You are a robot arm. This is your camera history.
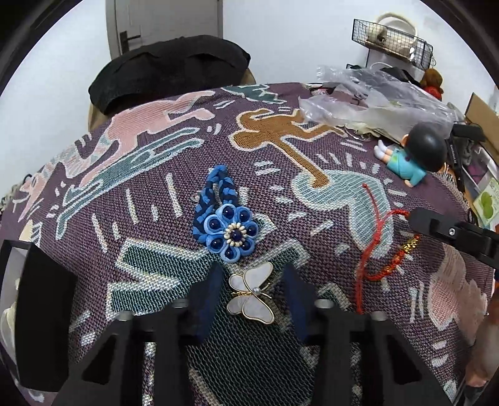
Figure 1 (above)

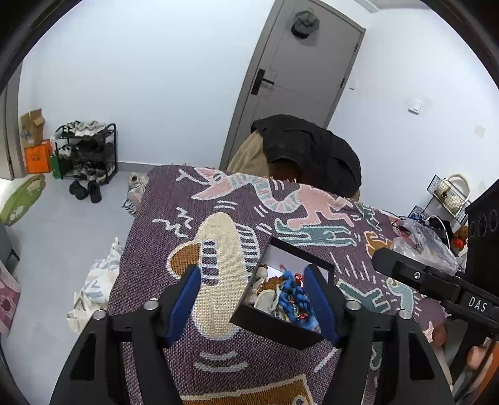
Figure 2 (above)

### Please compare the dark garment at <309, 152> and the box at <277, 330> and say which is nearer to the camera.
The box

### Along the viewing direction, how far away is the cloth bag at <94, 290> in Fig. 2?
0.285 m

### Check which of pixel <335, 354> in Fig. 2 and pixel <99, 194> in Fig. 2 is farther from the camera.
Pixel <99, 194> in Fig. 2

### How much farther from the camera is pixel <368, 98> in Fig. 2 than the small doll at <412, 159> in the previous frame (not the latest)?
0.920 m

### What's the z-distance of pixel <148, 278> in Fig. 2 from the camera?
0.210 m

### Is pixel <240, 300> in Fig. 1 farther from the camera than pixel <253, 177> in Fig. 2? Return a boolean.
False

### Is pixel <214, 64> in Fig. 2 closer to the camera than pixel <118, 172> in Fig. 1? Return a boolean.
False

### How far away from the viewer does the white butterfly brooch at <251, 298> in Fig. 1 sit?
0.112 m

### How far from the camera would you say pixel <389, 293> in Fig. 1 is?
0.111 m

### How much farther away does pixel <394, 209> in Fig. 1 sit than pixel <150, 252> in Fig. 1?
0.028 m

